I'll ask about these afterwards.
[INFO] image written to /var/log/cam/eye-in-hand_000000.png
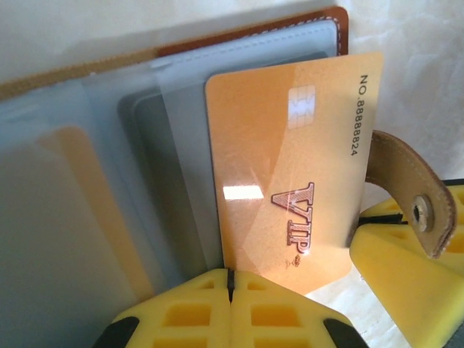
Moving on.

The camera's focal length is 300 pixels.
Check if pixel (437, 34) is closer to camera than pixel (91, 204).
No
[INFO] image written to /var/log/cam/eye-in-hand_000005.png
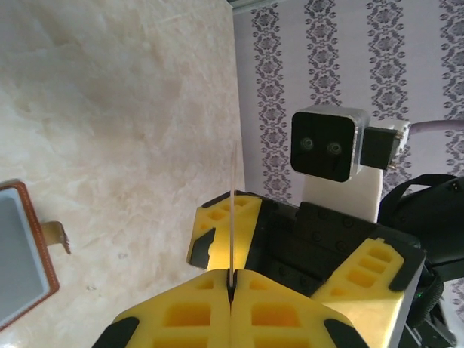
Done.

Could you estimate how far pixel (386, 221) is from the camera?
23.4 centimeters
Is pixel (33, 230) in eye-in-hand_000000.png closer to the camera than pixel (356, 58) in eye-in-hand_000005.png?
Yes
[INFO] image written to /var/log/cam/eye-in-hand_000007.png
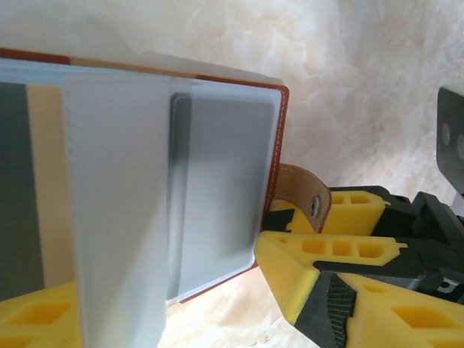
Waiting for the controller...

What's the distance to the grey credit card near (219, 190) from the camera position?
12.9 centimeters
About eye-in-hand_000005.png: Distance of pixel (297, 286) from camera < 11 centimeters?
No
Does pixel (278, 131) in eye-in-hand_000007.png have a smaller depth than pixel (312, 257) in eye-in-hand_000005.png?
Yes
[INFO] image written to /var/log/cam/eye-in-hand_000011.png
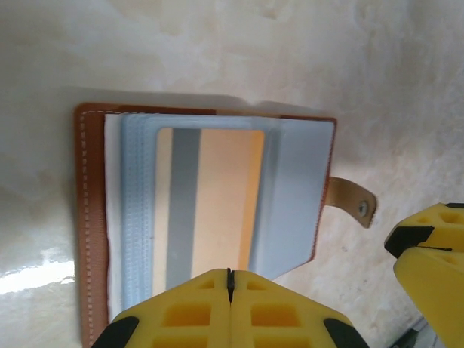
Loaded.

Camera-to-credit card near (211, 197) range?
13.4 centimeters
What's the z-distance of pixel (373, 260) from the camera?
30.9 centimeters
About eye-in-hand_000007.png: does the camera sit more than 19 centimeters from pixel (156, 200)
No
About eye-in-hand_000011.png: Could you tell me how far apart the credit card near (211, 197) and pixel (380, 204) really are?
21.5 centimeters
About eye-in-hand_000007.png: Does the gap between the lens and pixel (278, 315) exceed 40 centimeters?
No
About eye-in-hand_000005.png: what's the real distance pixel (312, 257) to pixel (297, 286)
2.1 centimeters
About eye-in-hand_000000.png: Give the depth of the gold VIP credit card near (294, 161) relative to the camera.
8.5 centimeters
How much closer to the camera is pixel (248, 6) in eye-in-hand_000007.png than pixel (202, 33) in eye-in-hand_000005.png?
45.2 centimeters
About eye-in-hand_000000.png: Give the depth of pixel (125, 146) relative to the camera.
6.6 centimeters
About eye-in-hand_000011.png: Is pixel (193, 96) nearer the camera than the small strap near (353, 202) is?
Yes
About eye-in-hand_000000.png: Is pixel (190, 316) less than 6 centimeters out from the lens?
No
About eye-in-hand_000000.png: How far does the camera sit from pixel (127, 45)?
6.2 centimeters
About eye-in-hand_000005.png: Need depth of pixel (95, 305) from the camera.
30.4 centimeters
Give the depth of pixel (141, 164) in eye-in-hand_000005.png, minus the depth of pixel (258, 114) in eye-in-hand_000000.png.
31.4 centimeters
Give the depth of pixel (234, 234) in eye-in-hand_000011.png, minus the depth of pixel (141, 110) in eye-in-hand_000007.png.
6.0 centimeters
